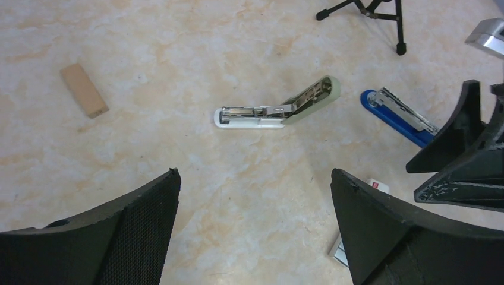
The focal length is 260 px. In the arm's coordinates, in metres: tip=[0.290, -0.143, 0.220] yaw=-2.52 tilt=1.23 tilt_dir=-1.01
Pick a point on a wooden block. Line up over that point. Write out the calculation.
Wooden block: pixel (81, 86)
Going straight down, the gripper lands at: (228, 210)
Error right in the picture ≈ -0.202 m
Error up in the picture ≈ 0.151 m
Picture right, in the arm's axes = (cos(yaw), sin(yaw)) = (cos(-2.52), sin(-2.52)) = (-0.813, -0.582)
Picture up, in the arm's axes = (-sin(yaw), cos(yaw)) = (0.582, -0.813)
Move = error right · picture right + error up · picture up = -0.202 · (-0.813, -0.582) + 0.151 · (0.582, -0.813) = (0.252, -0.005) m
Goal = tip + move = (0.290, -0.143) + (0.252, -0.005) = (0.542, -0.148) m
Length of the move = √(0.252² + (-0.005)²) = 0.252 m
Lined up already (within 0.02 m)? 0.252 ≥ 0.02, so no
